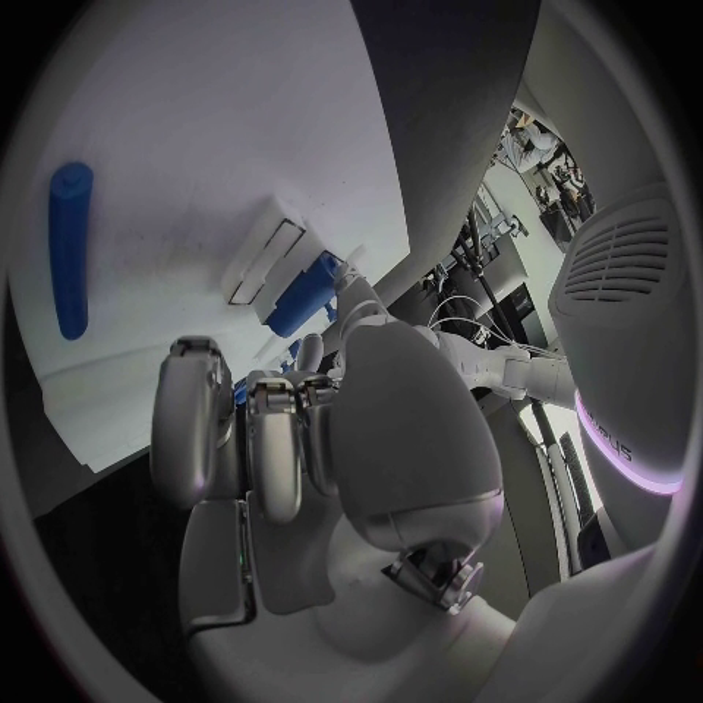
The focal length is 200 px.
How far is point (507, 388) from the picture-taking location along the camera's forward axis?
16.84 inches

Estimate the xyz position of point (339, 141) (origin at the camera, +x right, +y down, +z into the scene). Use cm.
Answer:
(-0.4, -8.1, 7.5)

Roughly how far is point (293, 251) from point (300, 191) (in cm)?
2.8

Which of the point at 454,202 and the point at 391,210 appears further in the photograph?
the point at 454,202

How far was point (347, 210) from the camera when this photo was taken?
126 mm

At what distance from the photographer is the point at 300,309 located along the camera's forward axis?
0.133 m

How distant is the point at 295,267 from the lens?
116 millimetres

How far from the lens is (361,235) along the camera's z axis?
164 mm

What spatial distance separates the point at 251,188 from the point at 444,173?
0.624 feet

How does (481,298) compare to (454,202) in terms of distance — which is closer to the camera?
(454,202)

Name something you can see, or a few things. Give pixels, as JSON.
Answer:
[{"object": "long blue rod", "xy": [68, 246]}]

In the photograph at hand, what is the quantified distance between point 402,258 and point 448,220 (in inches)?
4.66

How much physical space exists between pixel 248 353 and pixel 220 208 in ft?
0.540

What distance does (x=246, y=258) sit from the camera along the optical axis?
0.092 m

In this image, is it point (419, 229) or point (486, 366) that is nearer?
point (419, 229)

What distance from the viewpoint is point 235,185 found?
2.46 inches

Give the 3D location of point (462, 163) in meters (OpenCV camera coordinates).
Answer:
(0.123, -0.162, 0.154)

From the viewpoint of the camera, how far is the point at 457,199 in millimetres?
240
